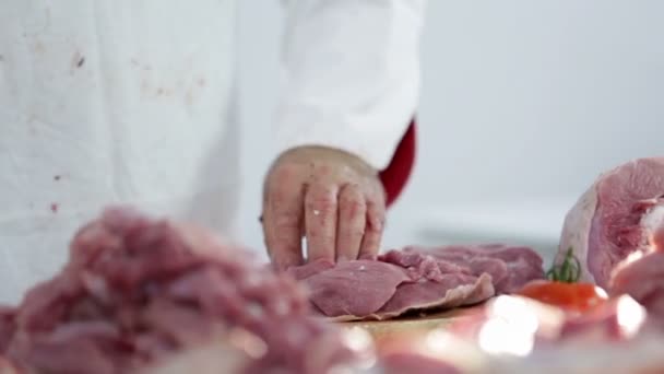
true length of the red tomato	65 mm
